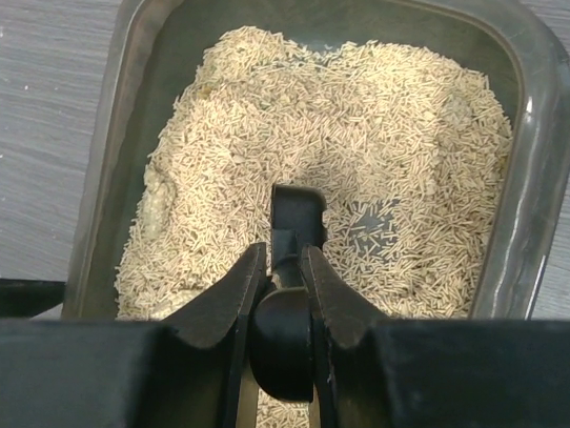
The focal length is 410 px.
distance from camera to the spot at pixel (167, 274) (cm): 30
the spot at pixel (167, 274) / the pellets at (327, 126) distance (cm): 15
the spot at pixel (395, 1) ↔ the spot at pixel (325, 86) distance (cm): 11
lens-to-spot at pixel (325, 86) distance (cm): 28
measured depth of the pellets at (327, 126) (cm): 27
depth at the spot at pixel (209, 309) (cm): 9
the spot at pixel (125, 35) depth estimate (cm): 22
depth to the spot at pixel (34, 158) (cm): 38
